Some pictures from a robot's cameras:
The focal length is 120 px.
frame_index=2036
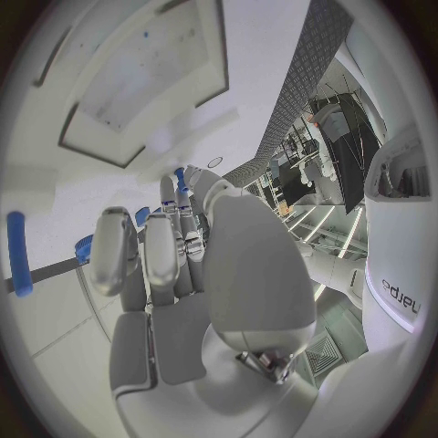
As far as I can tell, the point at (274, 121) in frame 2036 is 0.140m from the camera.
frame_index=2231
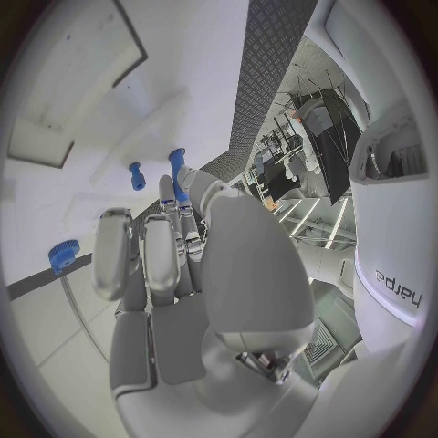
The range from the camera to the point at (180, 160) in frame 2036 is 0.111m.
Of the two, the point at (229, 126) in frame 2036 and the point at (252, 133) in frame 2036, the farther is the point at (252, 133) in frame 2036.
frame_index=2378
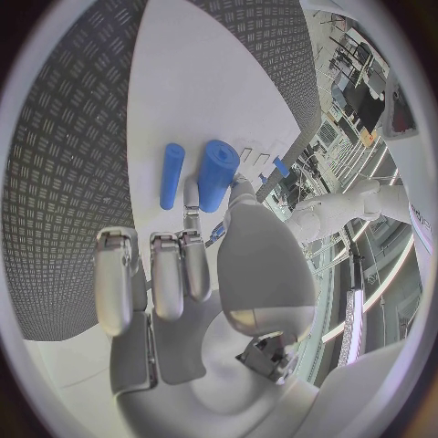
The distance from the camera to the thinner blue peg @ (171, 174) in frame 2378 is 0.083m.
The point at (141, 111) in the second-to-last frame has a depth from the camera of 0.063m.
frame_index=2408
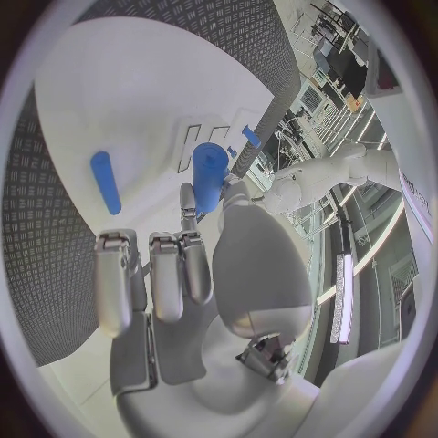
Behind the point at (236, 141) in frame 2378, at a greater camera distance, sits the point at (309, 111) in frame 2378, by 0.077m.
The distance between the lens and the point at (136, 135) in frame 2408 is 0.081m.
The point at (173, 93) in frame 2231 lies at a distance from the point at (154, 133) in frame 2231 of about 0.033m.
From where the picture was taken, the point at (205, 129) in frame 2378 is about 0.093m away.
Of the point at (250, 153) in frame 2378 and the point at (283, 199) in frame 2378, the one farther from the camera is the point at (283, 199) in frame 2378.
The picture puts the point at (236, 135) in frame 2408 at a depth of 0.232m.
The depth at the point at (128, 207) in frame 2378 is 0.098m.
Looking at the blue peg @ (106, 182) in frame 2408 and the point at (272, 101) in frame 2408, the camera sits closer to the blue peg @ (106, 182) in frame 2408.
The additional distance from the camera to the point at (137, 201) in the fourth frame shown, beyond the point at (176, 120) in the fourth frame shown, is 0.033m.
